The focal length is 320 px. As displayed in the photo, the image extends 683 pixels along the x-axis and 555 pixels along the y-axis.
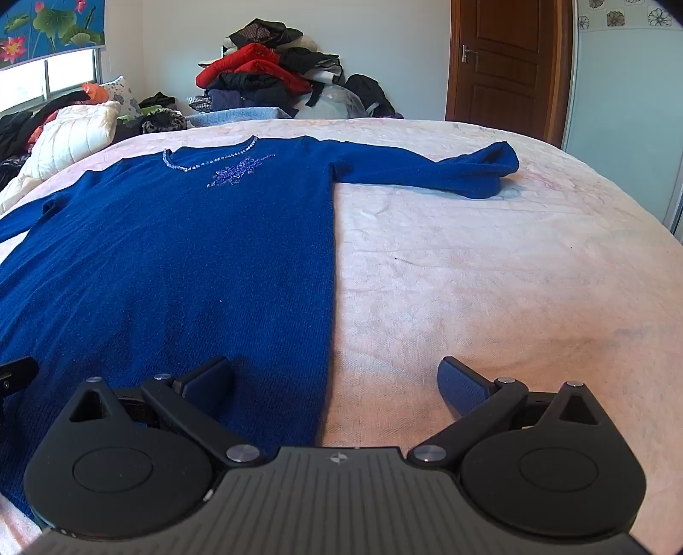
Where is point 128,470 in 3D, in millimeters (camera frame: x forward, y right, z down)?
(43, -40, 35)

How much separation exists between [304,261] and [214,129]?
2.071ft

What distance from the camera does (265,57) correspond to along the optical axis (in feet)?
4.681

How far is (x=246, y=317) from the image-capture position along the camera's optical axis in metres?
0.163

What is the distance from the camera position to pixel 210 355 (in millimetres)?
141

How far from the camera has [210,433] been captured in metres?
0.061

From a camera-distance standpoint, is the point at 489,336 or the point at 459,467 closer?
the point at 459,467

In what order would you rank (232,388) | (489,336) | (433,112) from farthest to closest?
1. (433,112)
2. (489,336)
3. (232,388)

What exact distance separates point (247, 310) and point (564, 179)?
0.533m

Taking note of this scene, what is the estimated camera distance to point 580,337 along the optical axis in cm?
16.3

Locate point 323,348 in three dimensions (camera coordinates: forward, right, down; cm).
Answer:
(15.0, -0.7, 3.0)

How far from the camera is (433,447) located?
0.184 ft

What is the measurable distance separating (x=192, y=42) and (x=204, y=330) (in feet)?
9.452

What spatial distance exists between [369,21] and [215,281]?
239.5 centimetres

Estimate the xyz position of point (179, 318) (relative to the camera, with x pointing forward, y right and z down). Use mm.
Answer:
(159, -87, 18)

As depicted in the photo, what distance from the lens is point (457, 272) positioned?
217 mm

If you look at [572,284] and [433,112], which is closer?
[572,284]

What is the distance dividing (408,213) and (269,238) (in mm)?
132

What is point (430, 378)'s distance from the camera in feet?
0.494

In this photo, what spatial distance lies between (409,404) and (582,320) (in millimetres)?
147

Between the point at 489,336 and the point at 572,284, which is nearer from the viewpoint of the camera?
the point at 489,336

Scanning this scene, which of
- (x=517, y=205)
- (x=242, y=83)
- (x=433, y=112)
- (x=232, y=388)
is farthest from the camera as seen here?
(x=433, y=112)

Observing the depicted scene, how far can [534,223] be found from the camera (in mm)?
283
